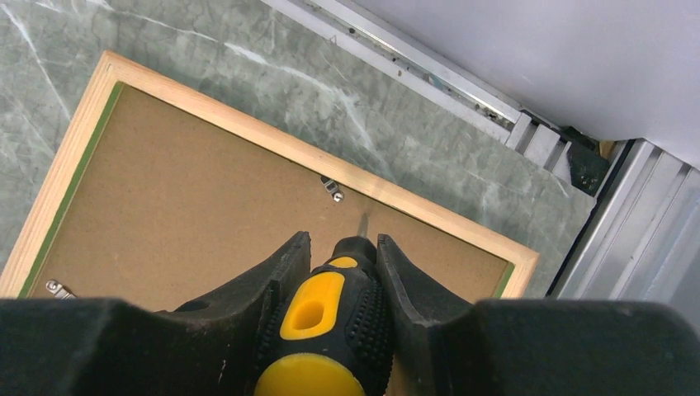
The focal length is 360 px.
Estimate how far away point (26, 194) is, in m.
0.249
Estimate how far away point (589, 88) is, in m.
0.260
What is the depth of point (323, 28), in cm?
27.4
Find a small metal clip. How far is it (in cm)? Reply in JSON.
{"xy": [328, 183], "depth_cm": 25.7}
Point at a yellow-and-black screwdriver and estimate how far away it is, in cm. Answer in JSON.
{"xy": [327, 342], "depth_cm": 7.7}
